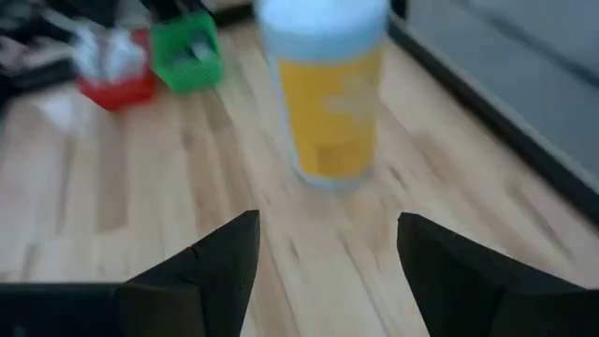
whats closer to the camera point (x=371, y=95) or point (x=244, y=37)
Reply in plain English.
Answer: I'd say point (x=371, y=95).
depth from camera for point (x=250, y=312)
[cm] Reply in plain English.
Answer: It's about 31.3 cm away.
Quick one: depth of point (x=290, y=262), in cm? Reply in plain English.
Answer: I'd estimate 33.8 cm.
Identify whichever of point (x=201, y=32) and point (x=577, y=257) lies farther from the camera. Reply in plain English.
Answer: Point (x=201, y=32) is more distant.
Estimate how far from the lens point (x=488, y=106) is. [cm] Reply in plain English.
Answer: Its depth is about 41.0 cm.
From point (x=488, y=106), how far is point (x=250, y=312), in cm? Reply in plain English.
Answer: Somewhere around 39.8 cm.
